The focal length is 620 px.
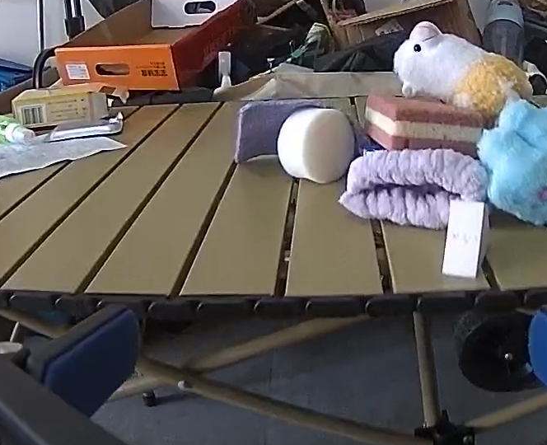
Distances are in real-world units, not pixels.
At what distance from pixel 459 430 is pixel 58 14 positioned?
50.32 inches

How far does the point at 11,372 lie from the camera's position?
0.299ft

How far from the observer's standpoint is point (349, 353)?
3.660ft

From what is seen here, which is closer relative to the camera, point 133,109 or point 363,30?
point 133,109

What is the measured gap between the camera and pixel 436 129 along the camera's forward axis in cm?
42.7

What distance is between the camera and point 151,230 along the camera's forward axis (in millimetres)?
435

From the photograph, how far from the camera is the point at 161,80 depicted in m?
0.878

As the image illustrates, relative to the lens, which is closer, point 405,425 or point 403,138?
point 403,138

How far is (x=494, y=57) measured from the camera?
1.527 ft

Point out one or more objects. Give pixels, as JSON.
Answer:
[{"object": "orange box", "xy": [155, 46]}]

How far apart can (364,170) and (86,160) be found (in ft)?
1.079

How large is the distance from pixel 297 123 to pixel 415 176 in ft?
0.412

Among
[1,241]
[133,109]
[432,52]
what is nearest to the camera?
[1,241]

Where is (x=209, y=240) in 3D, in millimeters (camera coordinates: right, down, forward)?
(-43, 12, 415)

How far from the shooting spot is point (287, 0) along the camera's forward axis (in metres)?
1.190

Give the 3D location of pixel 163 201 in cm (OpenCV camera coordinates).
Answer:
(-8.9, -1.6, 49.1)

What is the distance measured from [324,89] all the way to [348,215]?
0.448 metres

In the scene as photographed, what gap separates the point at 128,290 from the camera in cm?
35.5
